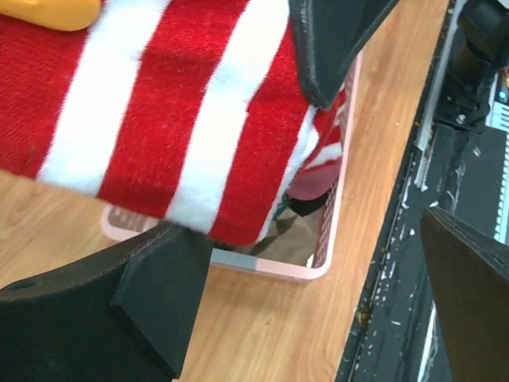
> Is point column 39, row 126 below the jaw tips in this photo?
No.
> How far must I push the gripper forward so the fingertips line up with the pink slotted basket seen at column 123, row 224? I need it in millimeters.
Along where the gripper points, the separation between its tips and the pink slotted basket seen at column 123, row 224 is 115 millimeters.
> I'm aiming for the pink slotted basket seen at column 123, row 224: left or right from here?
To grasp the pink slotted basket seen at column 123, row 224, the jaws have to slide left.
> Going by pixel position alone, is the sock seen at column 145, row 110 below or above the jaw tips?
In the picture, the sock seen at column 145, row 110 is above the jaw tips.
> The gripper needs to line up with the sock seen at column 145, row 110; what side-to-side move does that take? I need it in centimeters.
The lateral offset of the sock seen at column 145, row 110 from the gripper fingertips is 4.3 centimeters to the left.
